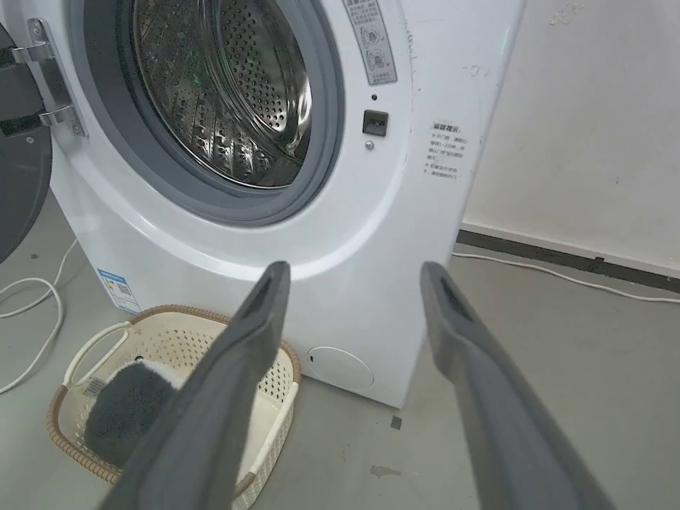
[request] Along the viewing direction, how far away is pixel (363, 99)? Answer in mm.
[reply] Estimated at 365 mm.
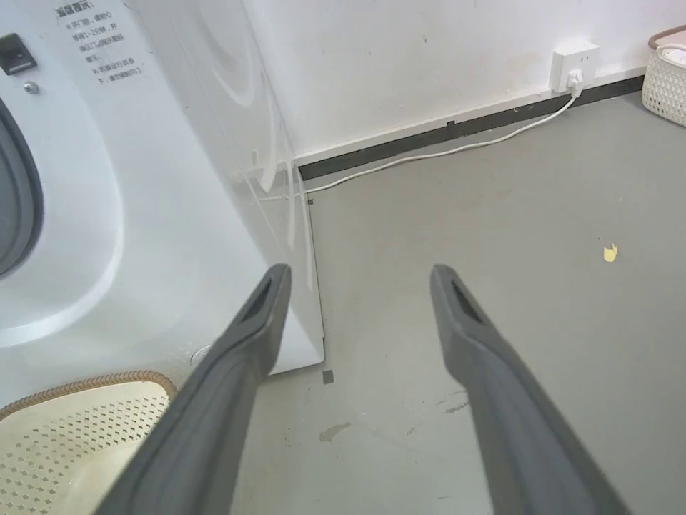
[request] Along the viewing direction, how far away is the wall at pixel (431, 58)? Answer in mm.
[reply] Estimated at 777 mm.
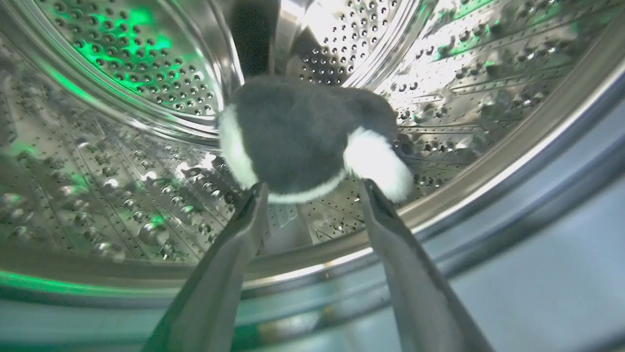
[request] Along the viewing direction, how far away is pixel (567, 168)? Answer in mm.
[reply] Estimated at 115 mm.
